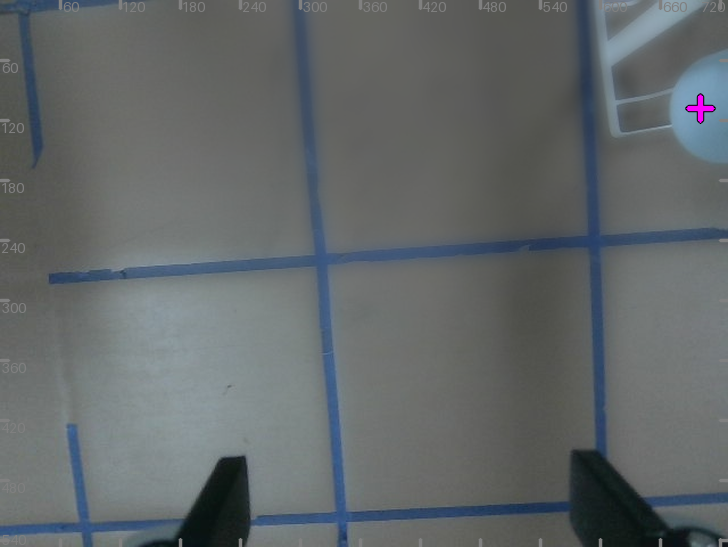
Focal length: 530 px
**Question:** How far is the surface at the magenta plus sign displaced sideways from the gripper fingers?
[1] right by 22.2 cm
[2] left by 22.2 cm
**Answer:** 1

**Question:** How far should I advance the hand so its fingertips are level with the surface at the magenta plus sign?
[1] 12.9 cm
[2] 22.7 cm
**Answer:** 2

